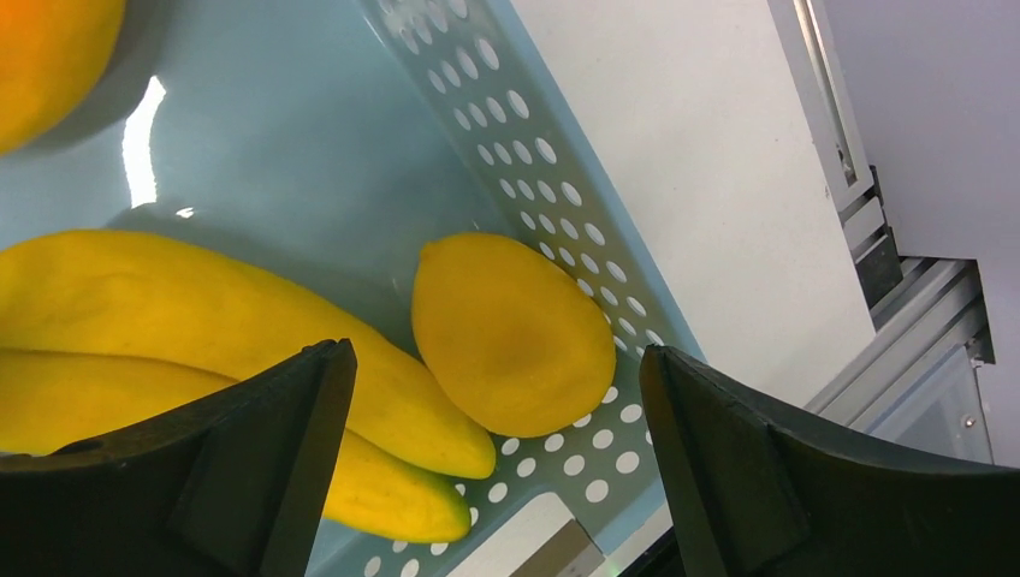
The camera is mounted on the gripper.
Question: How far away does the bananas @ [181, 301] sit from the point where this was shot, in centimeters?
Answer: 15.0 cm.

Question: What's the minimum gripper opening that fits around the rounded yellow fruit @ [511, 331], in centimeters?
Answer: 5.9 cm.

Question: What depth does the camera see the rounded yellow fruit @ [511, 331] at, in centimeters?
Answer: 17.4 cm.

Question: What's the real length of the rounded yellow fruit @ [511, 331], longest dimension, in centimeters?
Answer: 8.3 cm.

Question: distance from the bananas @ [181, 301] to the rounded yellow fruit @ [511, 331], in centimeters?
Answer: 9.9 cm.

